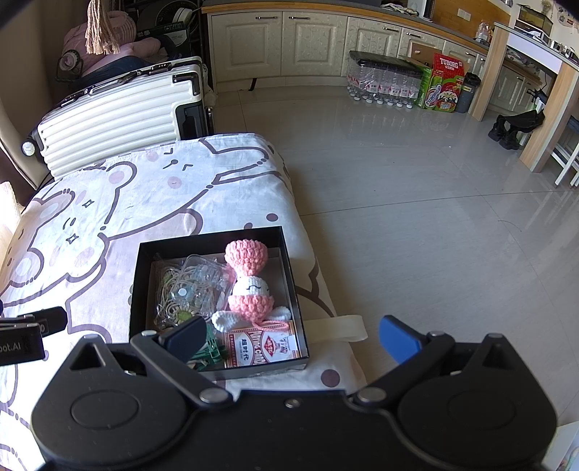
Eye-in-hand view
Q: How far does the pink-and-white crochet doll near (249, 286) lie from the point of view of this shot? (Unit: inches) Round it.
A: 12
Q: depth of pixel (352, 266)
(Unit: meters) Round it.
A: 0.59
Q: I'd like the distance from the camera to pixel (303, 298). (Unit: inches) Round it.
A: 14
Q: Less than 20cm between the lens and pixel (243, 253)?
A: nope
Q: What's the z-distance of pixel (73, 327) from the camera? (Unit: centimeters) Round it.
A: 29
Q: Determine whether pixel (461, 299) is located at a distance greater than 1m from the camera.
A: nope
